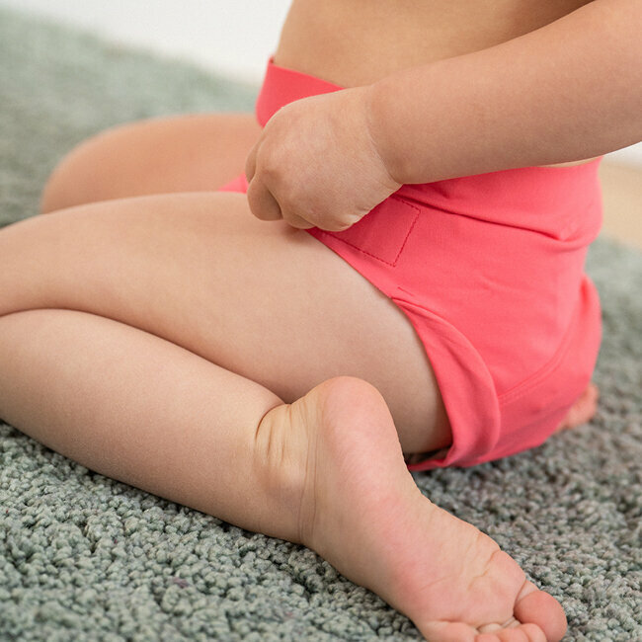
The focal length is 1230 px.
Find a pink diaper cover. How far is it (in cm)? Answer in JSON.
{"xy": [483, 286], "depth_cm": 56.3}
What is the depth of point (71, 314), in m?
0.585
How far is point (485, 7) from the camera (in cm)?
54.5
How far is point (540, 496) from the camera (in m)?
0.640
